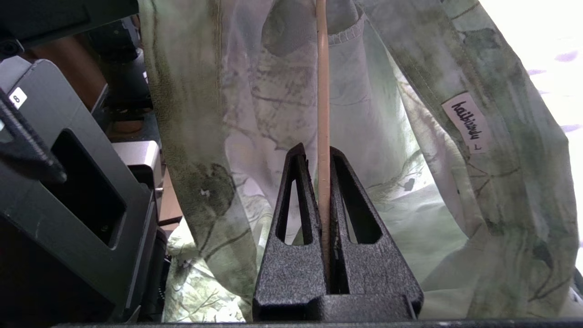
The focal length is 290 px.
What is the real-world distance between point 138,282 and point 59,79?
261mm

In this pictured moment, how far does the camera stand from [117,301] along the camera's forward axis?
335 mm

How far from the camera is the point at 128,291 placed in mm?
360

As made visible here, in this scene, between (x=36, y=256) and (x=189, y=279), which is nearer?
(x=36, y=256)

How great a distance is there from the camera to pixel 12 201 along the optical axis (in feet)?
0.701

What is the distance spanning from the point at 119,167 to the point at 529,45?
2.001 feet

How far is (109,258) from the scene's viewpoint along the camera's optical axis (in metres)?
0.328

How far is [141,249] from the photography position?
0.402m

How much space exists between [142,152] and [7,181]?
284 mm

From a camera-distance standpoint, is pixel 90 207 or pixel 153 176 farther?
pixel 153 176

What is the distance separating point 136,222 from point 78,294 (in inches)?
4.85

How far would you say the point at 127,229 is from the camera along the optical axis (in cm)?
37.7

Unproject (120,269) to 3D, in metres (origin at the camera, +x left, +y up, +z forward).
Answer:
(0.208, -0.126, 0.348)

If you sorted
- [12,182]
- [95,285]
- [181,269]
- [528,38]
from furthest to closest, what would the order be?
[528,38] > [181,269] > [95,285] > [12,182]

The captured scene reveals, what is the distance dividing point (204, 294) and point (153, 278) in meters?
0.174

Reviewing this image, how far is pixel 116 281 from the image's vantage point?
33.7cm

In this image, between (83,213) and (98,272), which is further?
(83,213)

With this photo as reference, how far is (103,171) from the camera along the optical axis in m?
0.336

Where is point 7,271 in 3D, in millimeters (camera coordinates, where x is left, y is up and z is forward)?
(237, -89, 241)

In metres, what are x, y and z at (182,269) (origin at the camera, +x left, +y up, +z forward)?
(0.136, -0.128, 0.358)

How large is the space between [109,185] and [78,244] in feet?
0.287

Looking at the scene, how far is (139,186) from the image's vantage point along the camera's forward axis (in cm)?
42.6

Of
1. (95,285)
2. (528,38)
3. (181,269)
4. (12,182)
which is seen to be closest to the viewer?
(12,182)
